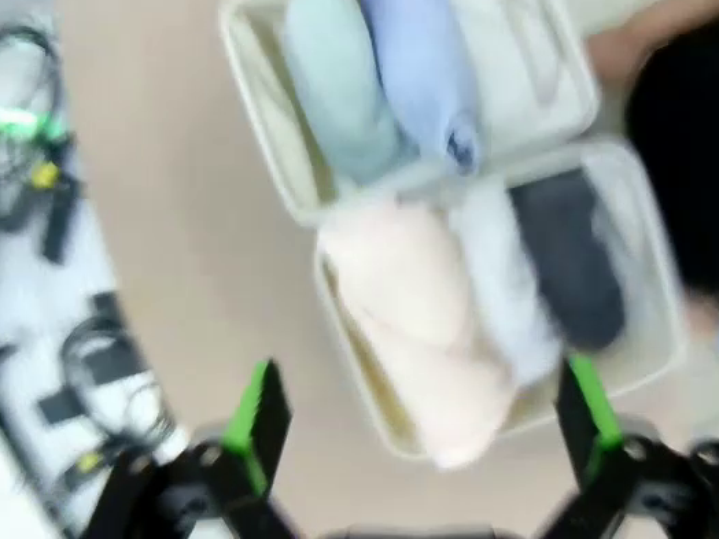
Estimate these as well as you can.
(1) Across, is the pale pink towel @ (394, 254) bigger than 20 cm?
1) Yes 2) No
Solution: 2
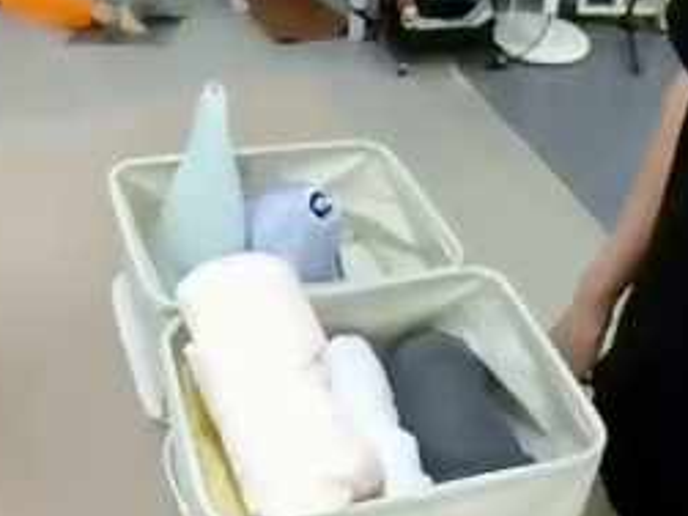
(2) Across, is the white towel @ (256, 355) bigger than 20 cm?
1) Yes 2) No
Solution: 2
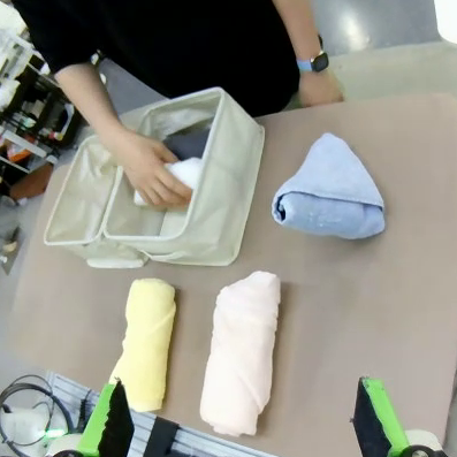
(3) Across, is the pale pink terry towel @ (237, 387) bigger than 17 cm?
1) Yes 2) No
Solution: 2
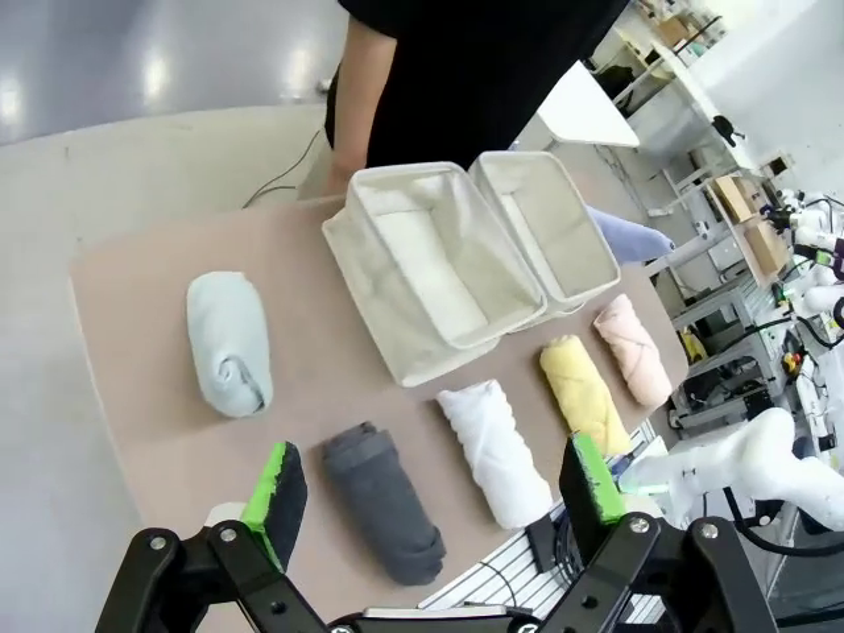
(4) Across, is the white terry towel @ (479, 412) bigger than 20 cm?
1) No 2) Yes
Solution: 1
